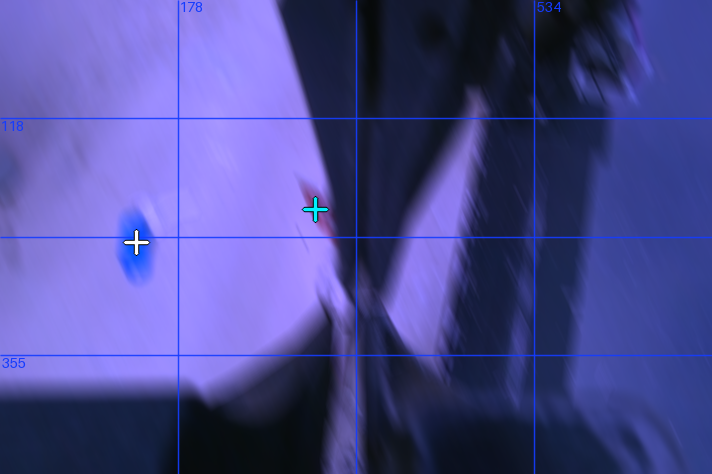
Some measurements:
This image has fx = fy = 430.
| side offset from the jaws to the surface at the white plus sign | 0.196m left |
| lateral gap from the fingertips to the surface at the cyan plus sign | 0.047m left |
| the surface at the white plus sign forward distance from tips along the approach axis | 0.157m |
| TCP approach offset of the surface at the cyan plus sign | 0.198m |
